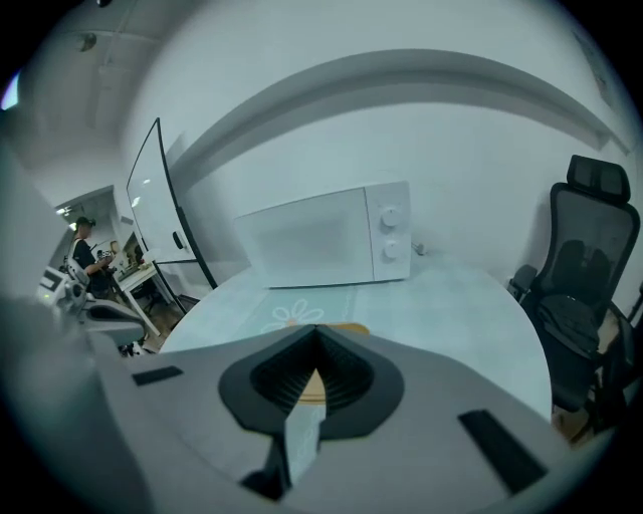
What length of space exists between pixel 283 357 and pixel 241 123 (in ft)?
3.32

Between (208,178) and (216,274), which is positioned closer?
(208,178)

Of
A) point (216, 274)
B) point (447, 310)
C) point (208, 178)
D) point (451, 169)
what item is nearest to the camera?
point (447, 310)

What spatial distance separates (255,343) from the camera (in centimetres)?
7.2

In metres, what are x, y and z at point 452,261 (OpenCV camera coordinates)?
(0.420, 0.026, 0.393)

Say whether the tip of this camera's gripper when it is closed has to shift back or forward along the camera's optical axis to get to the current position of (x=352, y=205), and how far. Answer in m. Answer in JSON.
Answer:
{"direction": "forward", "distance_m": 0.212}

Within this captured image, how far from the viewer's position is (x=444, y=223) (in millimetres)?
573

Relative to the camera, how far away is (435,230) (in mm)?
601

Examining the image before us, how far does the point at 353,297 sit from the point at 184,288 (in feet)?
8.88

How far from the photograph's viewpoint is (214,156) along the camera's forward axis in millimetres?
758

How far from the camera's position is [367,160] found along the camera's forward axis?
0.57m

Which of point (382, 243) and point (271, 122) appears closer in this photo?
point (382, 243)

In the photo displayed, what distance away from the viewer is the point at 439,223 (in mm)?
582

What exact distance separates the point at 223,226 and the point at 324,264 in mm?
959

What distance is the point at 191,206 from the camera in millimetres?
1024

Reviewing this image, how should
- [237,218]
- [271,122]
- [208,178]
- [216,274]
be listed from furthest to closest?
[216,274], [208,178], [271,122], [237,218]

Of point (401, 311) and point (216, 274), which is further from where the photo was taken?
point (216, 274)

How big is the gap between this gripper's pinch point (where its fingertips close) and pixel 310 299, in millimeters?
314

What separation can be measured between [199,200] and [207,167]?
0.29 meters

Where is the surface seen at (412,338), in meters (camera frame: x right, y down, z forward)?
(0.171, 0.159, 0.236)

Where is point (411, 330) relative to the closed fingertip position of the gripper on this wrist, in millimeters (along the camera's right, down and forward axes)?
(183, 97, 144)

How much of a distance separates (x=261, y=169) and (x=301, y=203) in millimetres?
580

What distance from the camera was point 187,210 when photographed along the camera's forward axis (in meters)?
1.06

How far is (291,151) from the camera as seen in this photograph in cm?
63.9

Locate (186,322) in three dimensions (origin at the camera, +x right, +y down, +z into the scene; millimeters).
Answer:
(-466, 241, 398)

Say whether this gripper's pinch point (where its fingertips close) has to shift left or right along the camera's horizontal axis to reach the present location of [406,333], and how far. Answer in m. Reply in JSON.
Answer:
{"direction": "right", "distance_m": 0.172}

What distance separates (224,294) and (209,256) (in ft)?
3.18
